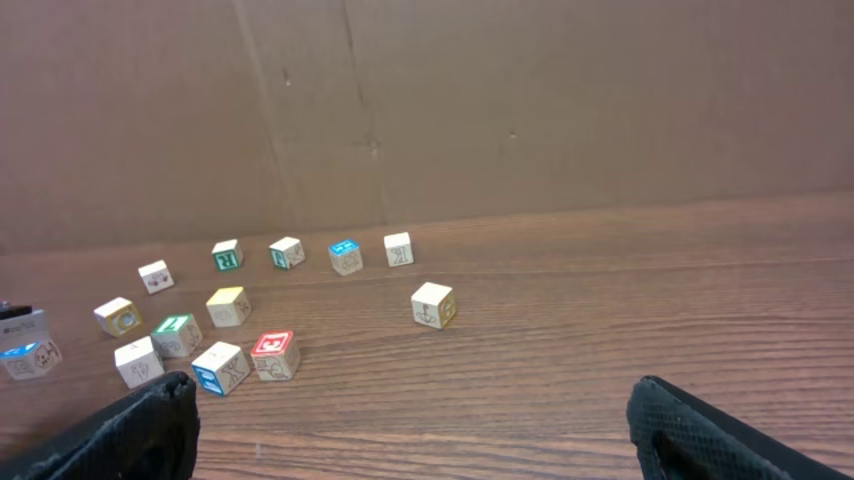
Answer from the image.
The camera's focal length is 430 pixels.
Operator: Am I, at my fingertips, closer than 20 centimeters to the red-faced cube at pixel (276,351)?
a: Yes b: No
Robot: b: No
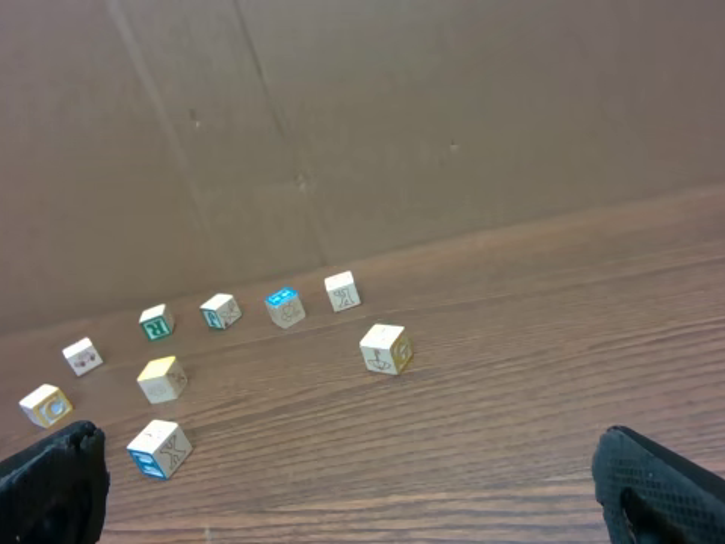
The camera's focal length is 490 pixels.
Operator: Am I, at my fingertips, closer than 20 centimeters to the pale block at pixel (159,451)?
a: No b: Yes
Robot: a: No
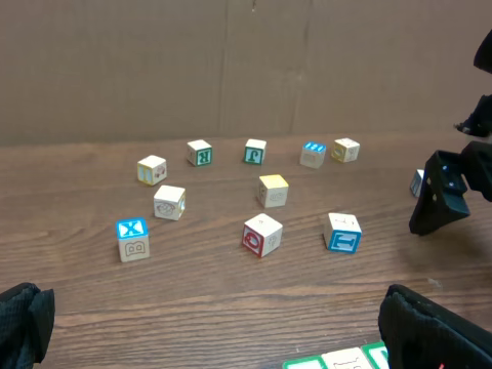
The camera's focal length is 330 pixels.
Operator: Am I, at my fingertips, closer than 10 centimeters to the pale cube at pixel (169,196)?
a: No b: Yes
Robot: a: No
